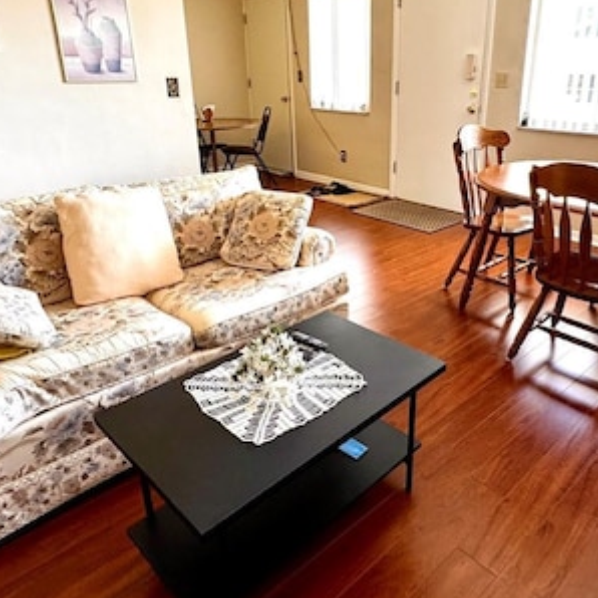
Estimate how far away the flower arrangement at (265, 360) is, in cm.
144.5
